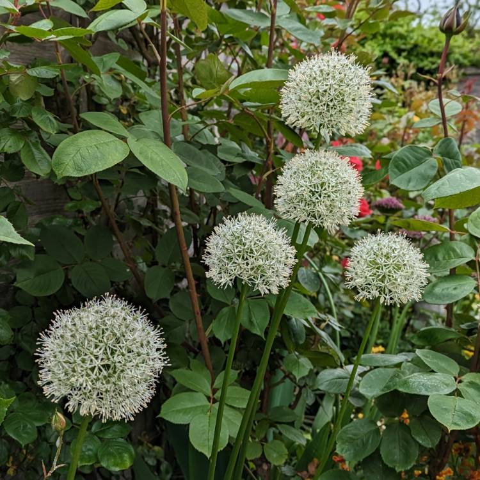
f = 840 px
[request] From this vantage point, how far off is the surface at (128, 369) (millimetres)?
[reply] 666 mm.
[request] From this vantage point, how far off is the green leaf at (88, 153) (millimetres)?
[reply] 635 mm.
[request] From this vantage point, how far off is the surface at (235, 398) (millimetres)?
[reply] 778 mm.
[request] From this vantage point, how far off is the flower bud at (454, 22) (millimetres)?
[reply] 815 mm.
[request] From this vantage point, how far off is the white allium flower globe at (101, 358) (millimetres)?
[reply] 665 mm.
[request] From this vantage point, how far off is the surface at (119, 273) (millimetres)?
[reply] 846 mm.
